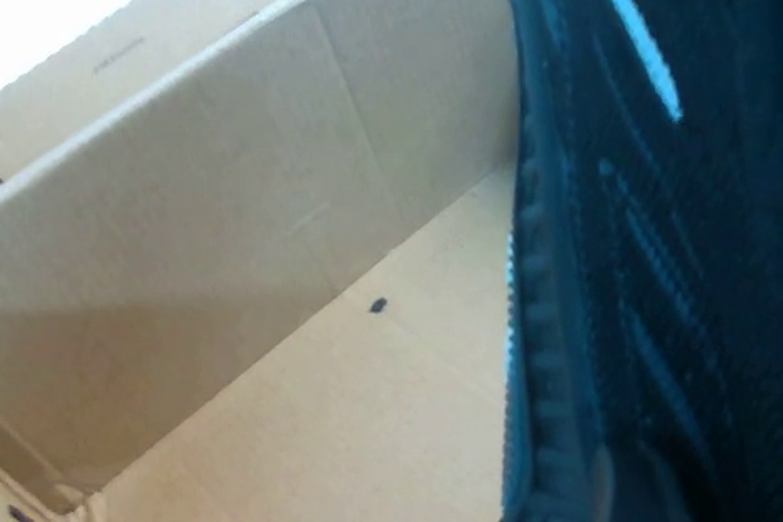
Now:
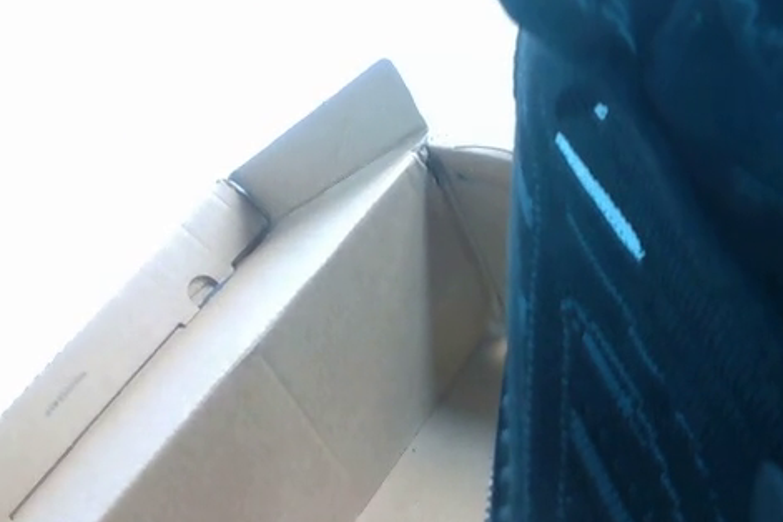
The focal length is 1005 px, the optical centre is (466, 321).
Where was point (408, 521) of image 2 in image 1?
[448, 265]
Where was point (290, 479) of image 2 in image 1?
[323, 177]
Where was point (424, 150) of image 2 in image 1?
out of view
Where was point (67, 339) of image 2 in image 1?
out of view
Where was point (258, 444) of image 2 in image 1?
[294, 121]
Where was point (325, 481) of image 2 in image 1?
[364, 194]
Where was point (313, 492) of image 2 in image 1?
[348, 202]
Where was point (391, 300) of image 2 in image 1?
[488, 3]
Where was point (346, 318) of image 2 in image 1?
[429, 5]
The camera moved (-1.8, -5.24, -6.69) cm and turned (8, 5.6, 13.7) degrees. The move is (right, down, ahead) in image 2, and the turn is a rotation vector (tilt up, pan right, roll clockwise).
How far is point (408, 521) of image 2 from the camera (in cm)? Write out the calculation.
Same point in image 1: (448, 265)
Lens distortion: small
Without the rotation = (448, 265) rotated by (-8, -5.6, -13.7) degrees = (354, 422)
Disparity in y = 422 − 521 = -99 px
Pixels from centre = 422 − 321 = 101 px
Depth = (focal length × move down − pixels from centre × move ahead) / disparity = (1005 × (-5.24) − 101 × (-6.69)) / (-99) = (-5266.2 − (-675.69)) / (-99) = -4590.51 / (-99) = 46.4 cm
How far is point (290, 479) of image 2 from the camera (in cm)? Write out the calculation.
Same point in image 1: (323, 177)
Lens distortion: small
Without the rotation = (323, 177) rotated by (-8, -5.6, -13.7) degrees = (209, 366)
Disparity in y = 366 − 479 = -113 px
Pixels from centre = 366 − 321 = 45 px
Depth = (focal length × move down − pixels from centre × move ahead) / disparity = (1005 × (-5.24) − 45 × (-6.69)) / (-113) = (-5266.2 − (-301.05)) / (-113) = -4965.15 / (-113) = 43.9 cm
